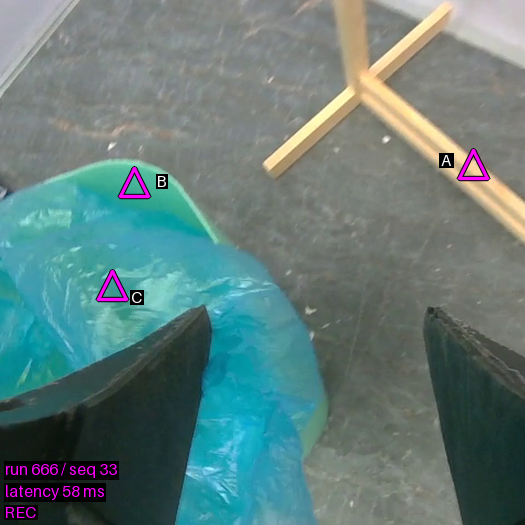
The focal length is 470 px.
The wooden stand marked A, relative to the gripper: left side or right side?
Right
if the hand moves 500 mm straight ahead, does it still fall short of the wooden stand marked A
No
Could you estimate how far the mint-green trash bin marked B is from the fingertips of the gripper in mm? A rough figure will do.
157 mm
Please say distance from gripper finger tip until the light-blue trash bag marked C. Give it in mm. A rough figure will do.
105 mm
